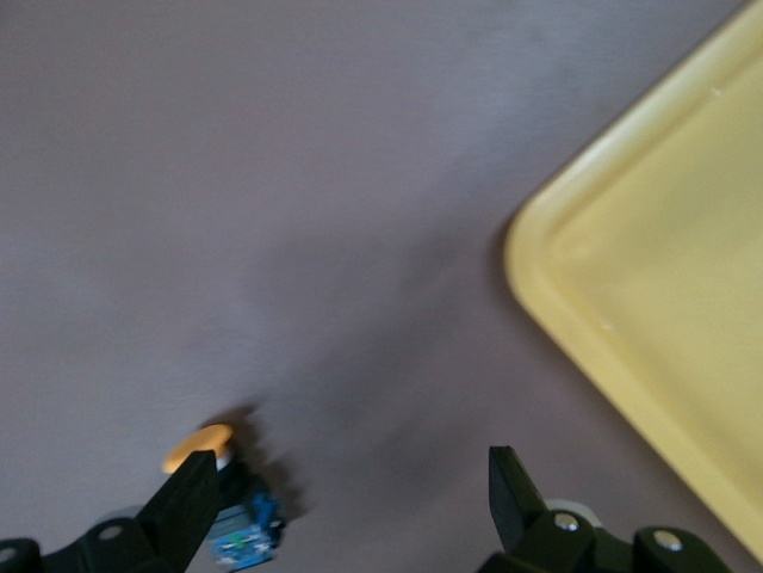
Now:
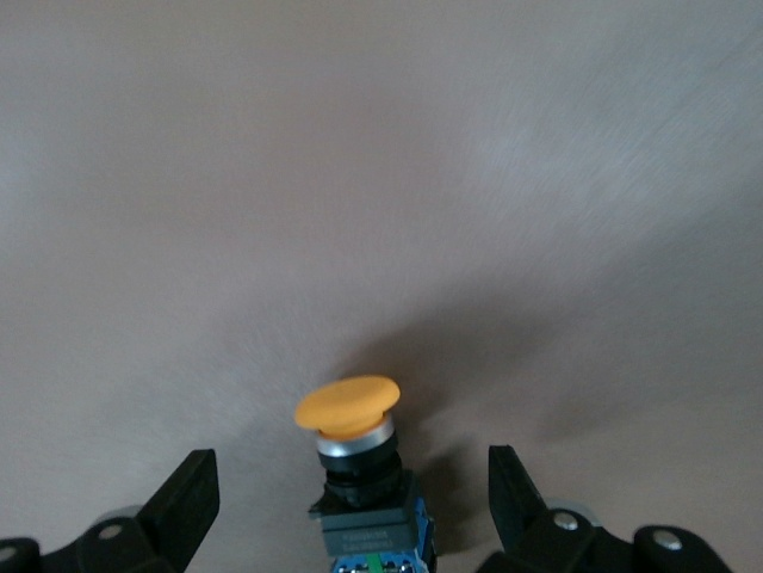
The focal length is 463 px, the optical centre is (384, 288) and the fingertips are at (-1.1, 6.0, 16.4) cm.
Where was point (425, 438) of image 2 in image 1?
[260, 453]
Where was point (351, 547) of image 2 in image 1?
[217, 533]
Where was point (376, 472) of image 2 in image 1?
[227, 482]
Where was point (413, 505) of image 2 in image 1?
[251, 500]
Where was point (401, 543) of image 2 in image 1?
[244, 524]
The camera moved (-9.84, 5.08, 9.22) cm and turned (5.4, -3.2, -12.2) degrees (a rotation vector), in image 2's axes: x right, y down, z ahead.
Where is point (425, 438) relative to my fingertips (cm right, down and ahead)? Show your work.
In image 1: (260, 453)
Lens distortion: small
Without the rotation = (260, 453) rotated by (-5.4, 3.2, 12.2) degrees = (246, 472)
Disparity in x = 246 - 425 = -179 px
Pixels from centre = 246 - 384 = -138 px
Depth = (focal length * move right - pixels from centre * move ahead) / disparity = (463 * (-9.84) - (-138) * 9.22) / (-179) = (-4555.92 - (-1272.36)) / (-179) = -3283.56 / (-179) = 18.3 cm
Right of the camera = (x - centre x) * depth / focal length = (425 - 384) * 18.3 / 463 = 1.6 cm
Down from the camera = (y - centre y) * depth / focal length = (438 - 288) * 18.3 / 463 = 5.9 cm
From the fingertips = (right, down, depth) - fingertips = (1.6, 5.9, 18.3) - (-1.1, 6.0, 16.4) = (2.7, -0.1, 1.9) cm
Would the fingertips close on that exact spot? no
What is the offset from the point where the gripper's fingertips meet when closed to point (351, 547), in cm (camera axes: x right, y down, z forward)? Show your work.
In image 1: (217, 533)
Lens distortion: small
Without the rotation = (217, 533) rotated by (-5.4, 3.2, 12.2) degrees = (184, 545)
Disparity in x = 184 - 351 = -167 px
Pixels from centre = 184 - 384 = -200 px
Depth = (focal length * move right - pixels from centre * move ahead) / disparity = (463 * (-9.84) - (-200) * 9.22) / (-167) = (-4555.92 - (-1844)) / (-167) = -2711.92 / (-167) = 16.2 cm
Right of the camera = (x - centre x) * depth / focal length = (351 - 384) * 16.2 / 463 = -1.2 cm
Down from the camera = (y - centre y) * depth / focal length = (547 - 288) * 16.2 / 463 = 9.1 cm
From the fingertips = (right, down, depth) - fingertips = (-1.2, 9.1, 16.2) - (-1.1, 6.0, 16.4) = (-0.1, 3.1, -0.2) cm
Would the fingertips close on that exact spot? no
